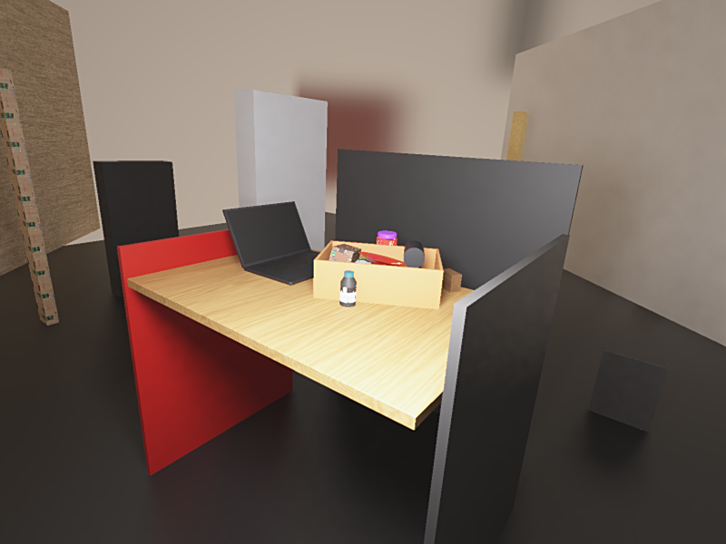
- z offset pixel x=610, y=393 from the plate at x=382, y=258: 0.62 metres
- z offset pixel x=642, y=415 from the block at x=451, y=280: 0.61 metres
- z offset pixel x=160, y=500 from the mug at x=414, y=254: 0.19 metres
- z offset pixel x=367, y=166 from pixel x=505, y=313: 1.15 metres
